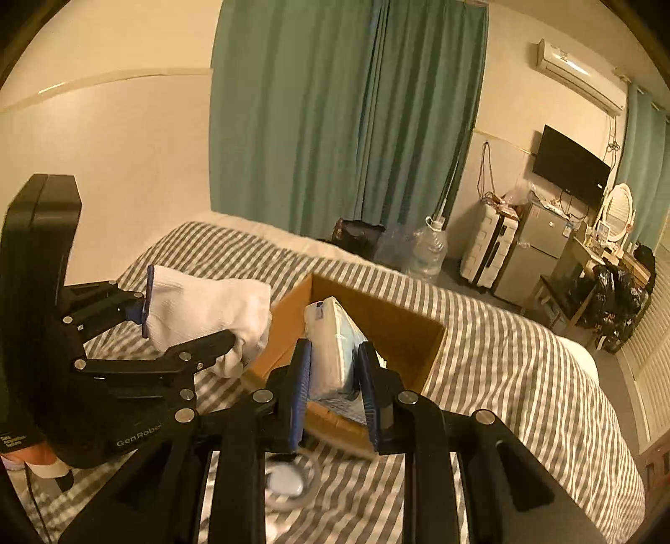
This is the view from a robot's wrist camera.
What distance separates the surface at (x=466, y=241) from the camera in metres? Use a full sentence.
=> The surface at (x=466, y=241) sits 2.03 m from the camera.
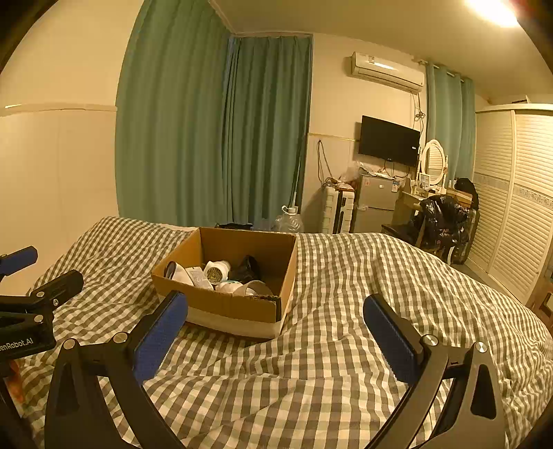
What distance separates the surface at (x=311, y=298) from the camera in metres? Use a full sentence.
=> The surface at (x=311, y=298) sits 0.38 m from the camera.
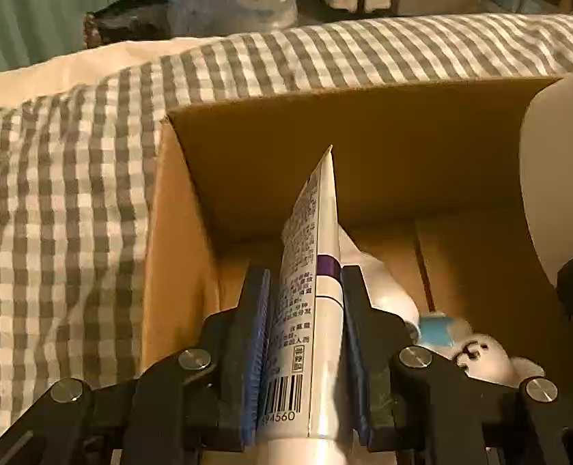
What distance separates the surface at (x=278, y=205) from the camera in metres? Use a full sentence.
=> The surface at (x=278, y=205) sits 0.22 m from the camera.
